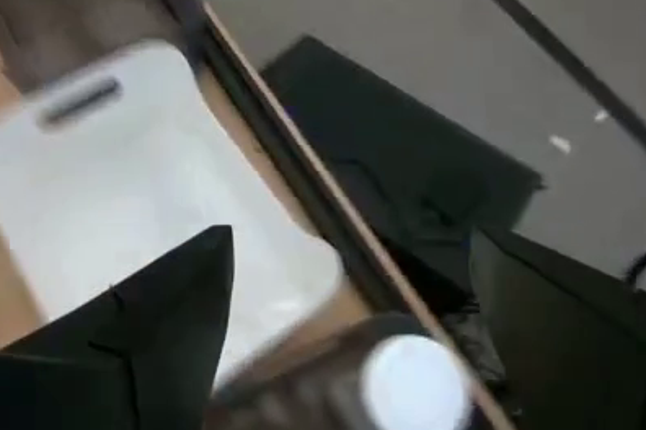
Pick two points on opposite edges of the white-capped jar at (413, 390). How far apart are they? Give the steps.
Actual size ≈ 4.6 cm
Edges: (359, 390), (467, 390)
Size in the image = 467 − 359 = 108 px
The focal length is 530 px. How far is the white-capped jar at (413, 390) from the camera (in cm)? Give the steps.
Distance = focal length × actual size ÷ size in the image = 530 × 4.6 ÷ 108 = 22.6 cm
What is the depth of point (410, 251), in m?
0.754
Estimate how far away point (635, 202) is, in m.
1.395
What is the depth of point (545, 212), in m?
1.363
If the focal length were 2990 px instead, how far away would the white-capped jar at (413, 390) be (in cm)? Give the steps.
Distance = focal length × actual size ÷ size in the image = 2990 × 4.6 ÷ 108 = 127.4 cm
